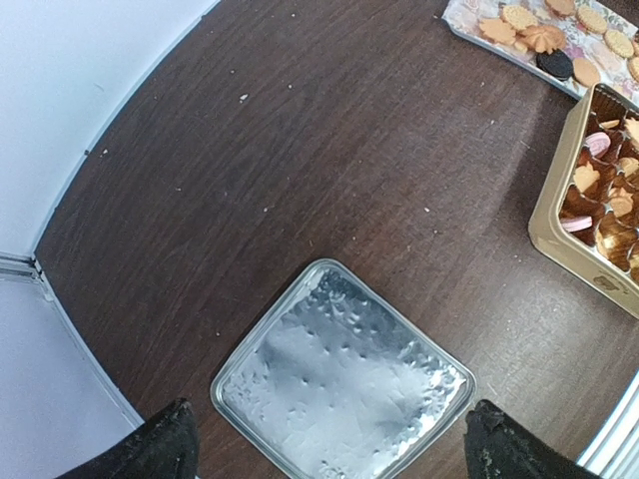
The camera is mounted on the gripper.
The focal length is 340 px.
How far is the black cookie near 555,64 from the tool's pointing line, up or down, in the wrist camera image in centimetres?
Up 16.2 cm

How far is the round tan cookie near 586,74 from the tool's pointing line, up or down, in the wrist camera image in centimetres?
Up 16.0 cm

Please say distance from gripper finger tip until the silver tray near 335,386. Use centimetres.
20.3 cm

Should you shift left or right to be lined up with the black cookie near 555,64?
Right

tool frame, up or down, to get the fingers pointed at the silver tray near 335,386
Down

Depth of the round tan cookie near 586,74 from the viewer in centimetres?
27.6 cm

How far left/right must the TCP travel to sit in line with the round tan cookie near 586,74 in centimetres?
Right 29.7 cm

